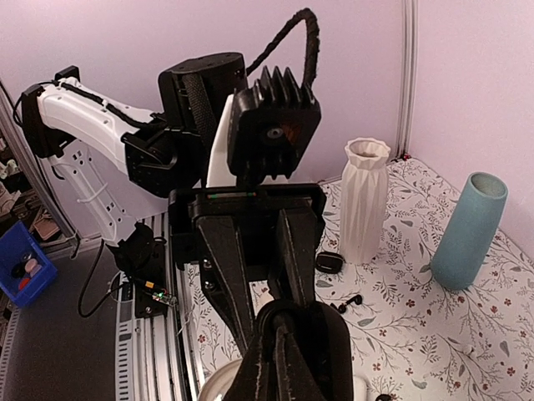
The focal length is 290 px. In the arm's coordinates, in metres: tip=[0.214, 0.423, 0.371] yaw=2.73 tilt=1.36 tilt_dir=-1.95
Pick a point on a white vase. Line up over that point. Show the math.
White vase: pixel (364, 180)
Going straight down, the gripper lands: below the picture
Gap right in the picture: about 0.124 m
Gap up in the picture: about 0.301 m
Picture right, in the arm's axes = (cos(yaw), sin(yaw)) = (cos(2.73), sin(2.73)) = (-0.916, 0.400)
Picture up, in the arm's axes = (-sin(yaw), cos(yaw)) = (-0.400, -0.916)
Move = gap right * picture right + gap up * picture up = 0.124 * (-0.916, 0.400) + 0.301 * (-0.400, -0.916) = (-0.234, -0.226) m
Target = tip + move = (0.214, 0.423) + (-0.234, -0.226) = (-0.020, 0.197) m
Distance to move = sqrt((-0.234)^2 + (-0.226)^2) = 0.325 m
Already lined up (within 0.02 m)? 0.325 >= 0.02, so no
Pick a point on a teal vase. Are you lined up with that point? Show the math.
Teal vase: pixel (470, 231)
Going straight down, the gripper lands: below the picture
Gap right in the picture: about 0.288 m
Gap up in the picture: about 0.215 m
Picture right, in the arm's axes = (cos(yaw), sin(yaw)) = (cos(2.73), sin(2.73)) = (-0.916, 0.400)
Picture up, in the arm's axes = (-sin(yaw), cos(yaw)) = (-0.400, -0.916)
Move = gap right * picture right + gap up * picture up = 0.288 * (-0.916, 0.400) + 0.215 * (-0.400, -0.916) = (-0.350, -0.082) m
Target = tip + move = (0.214, 0.423) + (-0.350, -0.082) = (-0.136, 0.341) m
Distance to move = sqrt((-0.350)^2 + (-0.082)^2) = 0.359 m
Lined up (within 0.02 m)? 0.359 >= 0.02, so no
